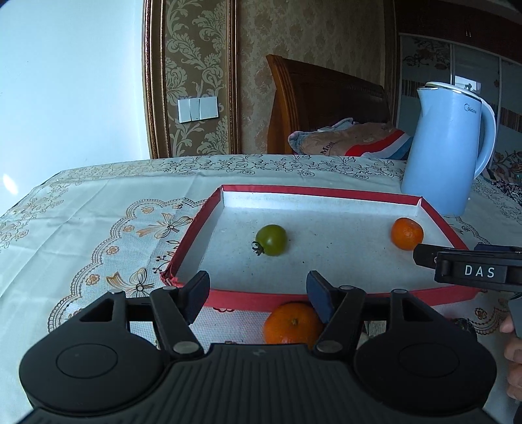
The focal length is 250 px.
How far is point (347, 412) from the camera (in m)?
0.036
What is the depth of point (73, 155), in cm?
65.1
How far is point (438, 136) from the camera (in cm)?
31.7
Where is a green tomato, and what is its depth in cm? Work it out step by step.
Location: (270, 239)
Edge pixels: (255, 239), (287, 240)
Size in pixels = sqrt((287 - 255)^2 + (240 - 239)^2) = 32 px
Actual size: about 3.3 cm
Distance = focal length * actual size / size in pixels = 250 * 3.3 / 32 = 25.8 cm
